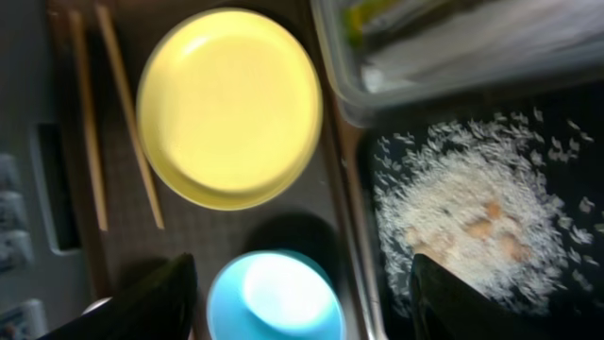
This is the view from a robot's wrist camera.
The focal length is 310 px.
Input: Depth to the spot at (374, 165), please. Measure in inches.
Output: 10.9
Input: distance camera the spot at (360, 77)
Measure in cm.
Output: 26.2
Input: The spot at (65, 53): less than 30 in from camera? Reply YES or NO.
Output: YES
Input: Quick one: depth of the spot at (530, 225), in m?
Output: 0.248
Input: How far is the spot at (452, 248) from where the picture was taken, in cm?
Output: 26.1
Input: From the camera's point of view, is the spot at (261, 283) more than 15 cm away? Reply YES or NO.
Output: YES
